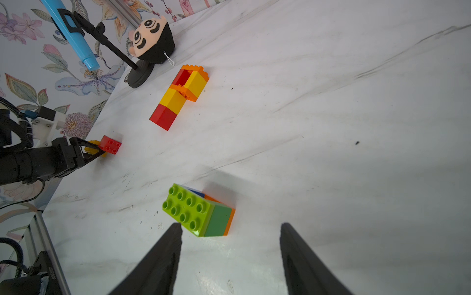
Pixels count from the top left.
To reach the yellow brick at (174, 100) in this image, which way should the green brick at (221, 212) go vertically?
Up.
From the camera's view, does the gripper sit left or right of the green brick at (221, 212)?
Right.
In the camera image, which side of the hand is the yellow brick at (174, 100) on: right or left?
Left.
Against the yellow brick at (174, 100), is the green brick at (221, 212) farther from or nearer to the camera? Reply farther or closer.
Closer.
